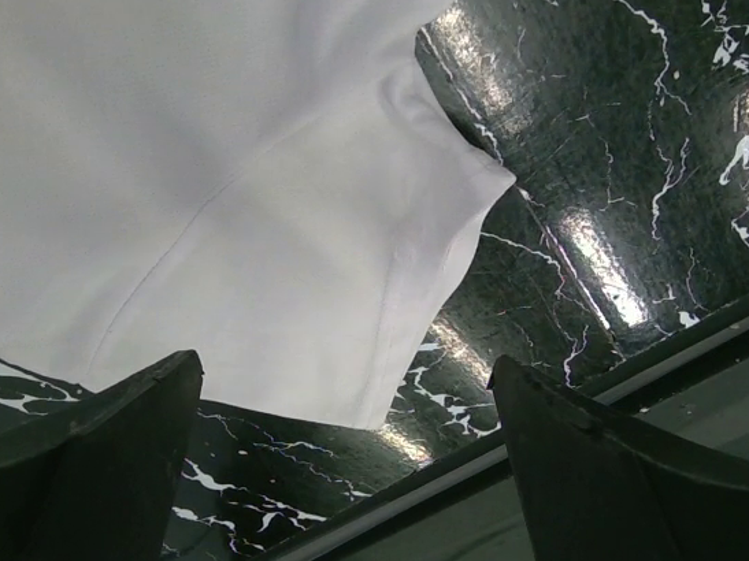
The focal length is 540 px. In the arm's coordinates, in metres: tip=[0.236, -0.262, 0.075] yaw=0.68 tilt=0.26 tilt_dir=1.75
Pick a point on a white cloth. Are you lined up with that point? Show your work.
White cloth: at (203, 156)
Going straight down, the gripper lands at: (329, 244)
Gap right in the image: about -0.040 m
Gap up in the image: about 0.036 m
Image right, in the arm's axes = (cos(yaw), sin(yaw)) = (cos(0.68), sin(0.68)) = (0.778, 0.629)
Image up, in the arm's axes = (-sin(yaw), cos(yaw)) = (-0.629, 0.778)
Move = gap right * image right + gap up * image up = -0.040 * (0.778, 0.629) + 0.036 * (-0.629, 0.778) = (-0.054, 0.003) m
New position = tip + move = (0.236, -0.262) + (-0.054, 0.003) = (0.182, -0.259) m
Length of the move = sqrt((-0.054)^2 + 0.003^2) = 0.054 m
Lined up (within 0.02 m)? 0.054 >= 0.02, so no
